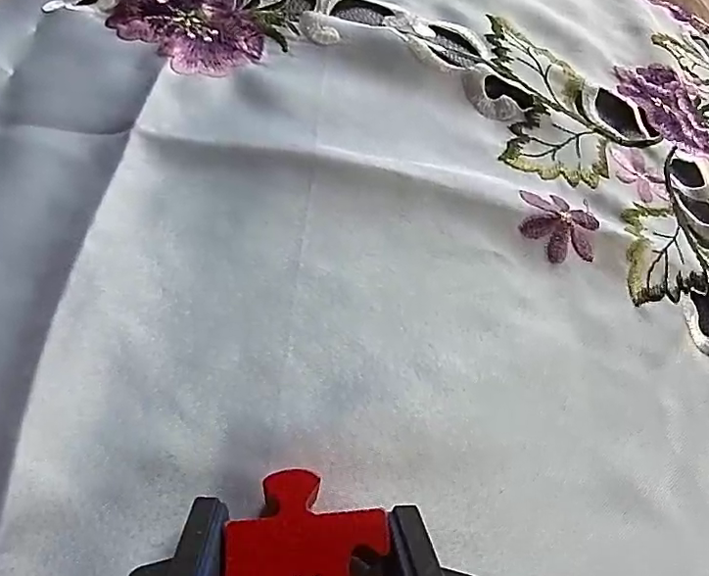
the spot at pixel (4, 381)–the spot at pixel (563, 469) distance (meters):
0.14
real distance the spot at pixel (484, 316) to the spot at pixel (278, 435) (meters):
0.06
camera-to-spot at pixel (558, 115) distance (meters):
0.21
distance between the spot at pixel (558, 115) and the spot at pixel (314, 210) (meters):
0.11
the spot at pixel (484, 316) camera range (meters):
0.16
